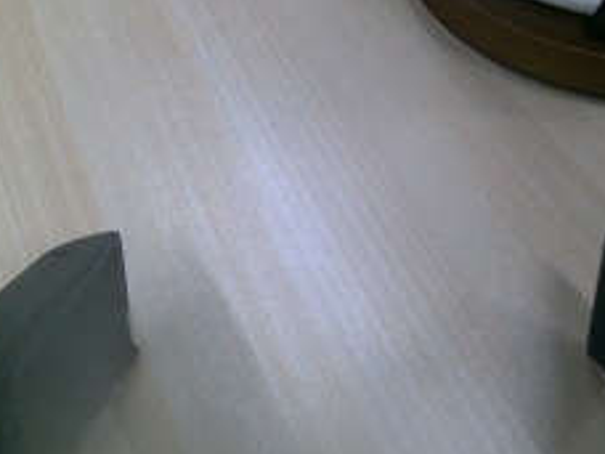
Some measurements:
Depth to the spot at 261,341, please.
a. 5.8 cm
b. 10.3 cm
b. 10.3 cm
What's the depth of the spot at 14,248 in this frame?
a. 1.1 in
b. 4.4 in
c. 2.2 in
b. 4.4 in
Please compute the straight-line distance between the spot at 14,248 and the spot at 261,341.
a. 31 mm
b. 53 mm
b. 53 mm
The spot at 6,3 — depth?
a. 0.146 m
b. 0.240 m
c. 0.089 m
a. 0.146 m
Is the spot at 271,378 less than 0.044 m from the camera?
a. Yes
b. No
b. No
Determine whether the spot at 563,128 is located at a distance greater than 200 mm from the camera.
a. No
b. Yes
a. No
